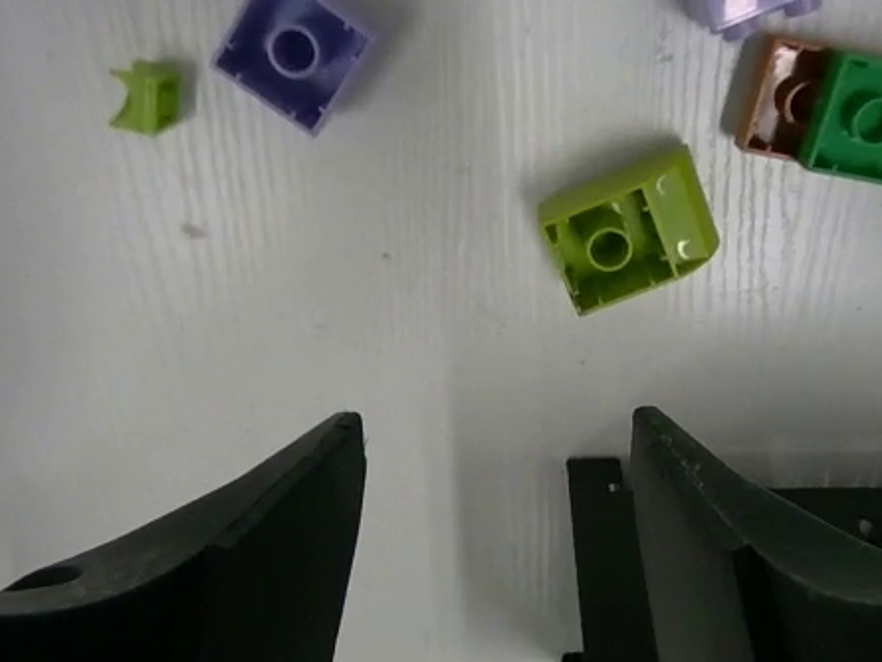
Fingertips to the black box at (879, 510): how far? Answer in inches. 6.5 inches
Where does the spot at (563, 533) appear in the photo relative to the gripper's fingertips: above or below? below
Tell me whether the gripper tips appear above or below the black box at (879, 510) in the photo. above
